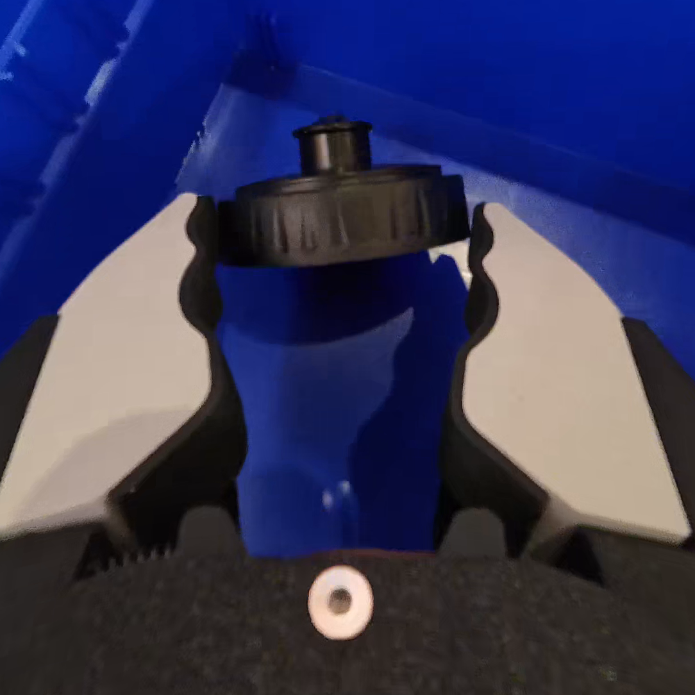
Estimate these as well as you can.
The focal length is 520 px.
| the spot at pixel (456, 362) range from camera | 8.2 centimetres |
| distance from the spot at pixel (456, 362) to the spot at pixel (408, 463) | 9.0 centimetres |
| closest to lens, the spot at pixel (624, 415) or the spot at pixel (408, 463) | the spot at pixel (624, 415) |
